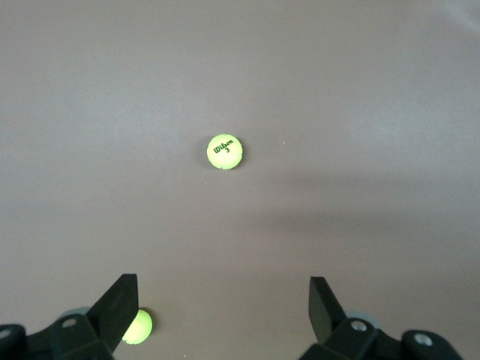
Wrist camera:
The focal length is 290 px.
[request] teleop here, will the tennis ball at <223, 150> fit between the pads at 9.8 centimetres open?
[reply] yes
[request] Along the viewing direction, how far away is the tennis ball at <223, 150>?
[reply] 54.5 centimetres
